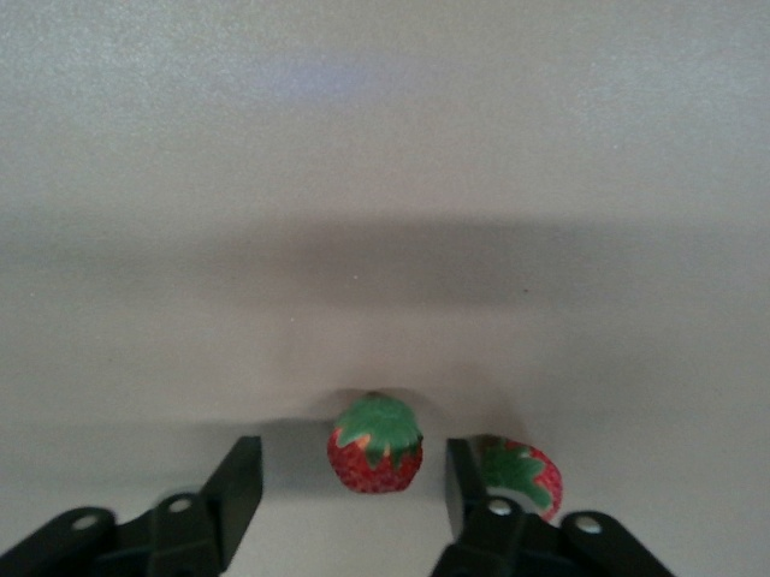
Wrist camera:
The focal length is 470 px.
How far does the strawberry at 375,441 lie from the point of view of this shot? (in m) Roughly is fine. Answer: 0.15m
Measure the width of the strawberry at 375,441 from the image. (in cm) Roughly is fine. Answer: 3cm
